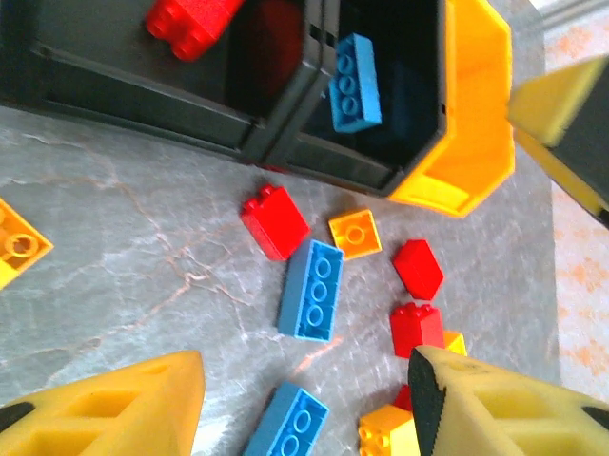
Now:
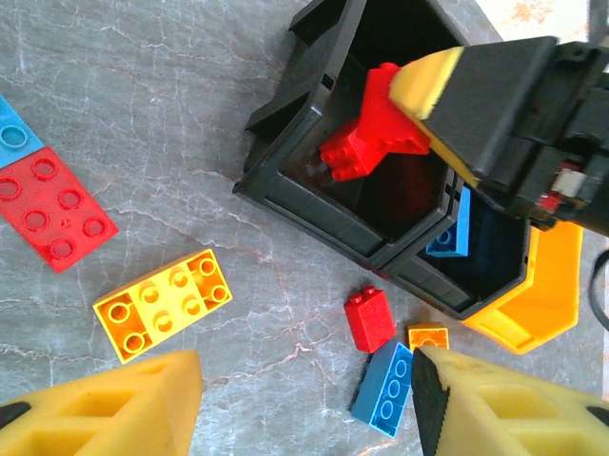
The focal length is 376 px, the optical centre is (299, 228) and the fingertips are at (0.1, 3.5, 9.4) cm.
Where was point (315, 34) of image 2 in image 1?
out of view
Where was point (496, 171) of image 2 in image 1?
out of view
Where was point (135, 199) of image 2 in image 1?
out of view
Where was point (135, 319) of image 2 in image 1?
out of view
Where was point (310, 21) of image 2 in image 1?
out of view
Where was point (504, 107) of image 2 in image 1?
out of view
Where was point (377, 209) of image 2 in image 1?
[247, 87]
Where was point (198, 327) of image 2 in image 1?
[28, 291]
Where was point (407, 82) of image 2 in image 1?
out of view
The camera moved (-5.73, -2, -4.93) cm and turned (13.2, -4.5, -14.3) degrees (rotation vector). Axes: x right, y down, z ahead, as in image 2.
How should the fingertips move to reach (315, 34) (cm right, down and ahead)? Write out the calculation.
Match in image 1: out of view, so can't triangulate
Estimated depth ≈ 26.3 cm
Right of the camera ≈ 1.1 cm
Down from the camera ≈ -13.8 cm
Offset = (right, down, depth) − fingertips = (1.1, -13.8, 26.3) − (0.1, 3.5, 9.4) = (1.0, -17.3, 16.9) cm
Between the fingers? no
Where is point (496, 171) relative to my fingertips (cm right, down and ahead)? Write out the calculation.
Match in image 1: out of view, so can't triangulate
Estimated depth ≈ 15.7 cm
Right of the camera = (x − centre x) × depth / focal length = (496 − 299) × 15.7 / 376 = 8.2 cm
Down from the camera = (y − centre y) × depth / focal length = (171 − 228) × 15.7 / 376 = -2.4 cm
Offset = (right, down, depth) − fingertips = (8.2, -2.4, 15.7) − (0.1, 3.5, 9.4) = (8.1, -5.9, 6.3) cm
Between the fingers? no
